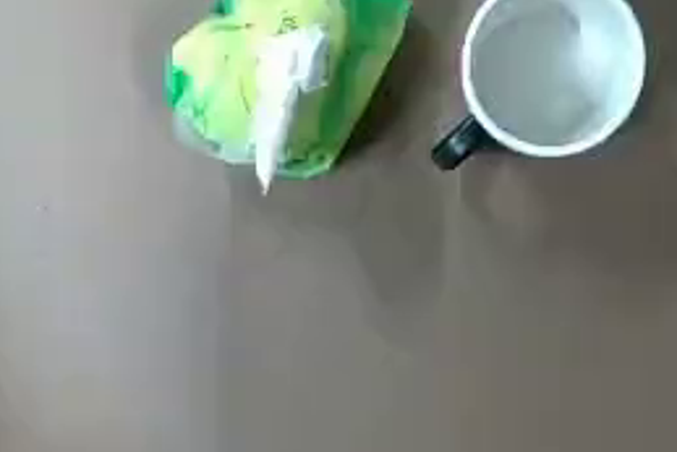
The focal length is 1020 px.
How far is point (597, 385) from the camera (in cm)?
63.6
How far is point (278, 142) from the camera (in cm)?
53.7
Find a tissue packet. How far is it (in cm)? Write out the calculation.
Location: (273, 79)
Endpoints: (212, 11), (369, 95)
Size in pixels = √((369 − 212)² + (95 − 11)²) = 178 px
Real size ≈ 9.8 cm
Distance from the camera = focal length × real size / size in pixels = 1020 × 9.8 / 178 = 56.2 cm
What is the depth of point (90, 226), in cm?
62.7
